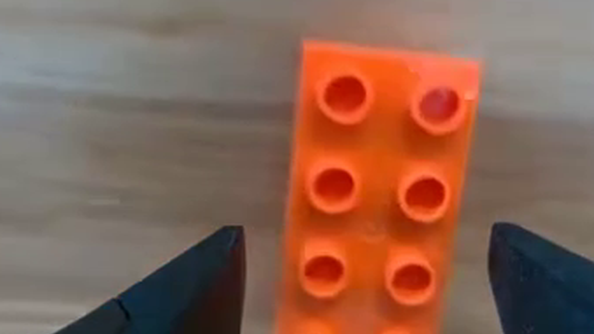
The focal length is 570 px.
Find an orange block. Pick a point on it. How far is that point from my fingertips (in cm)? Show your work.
Where the fingertips would meet: at (376, 247), depth: about 10.9 cm
Orange block: at (386, 107), depth: about 9.8 cm
Forward = object depth - fingertip depth = 9.8 - 10.9 = -1.1 cm
Right of the fingertips: about 0.1 cm
Down from the fingertips: about -2.6 cm
Total distance = sqrt(forward^2 + right^2 + down^2) = sqrt((-1.1)^2 + 0.1^2 + (-2.6)^2) = 2.8 cm
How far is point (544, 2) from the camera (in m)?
0.117
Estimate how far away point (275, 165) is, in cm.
12.4
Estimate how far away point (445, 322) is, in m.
0.132
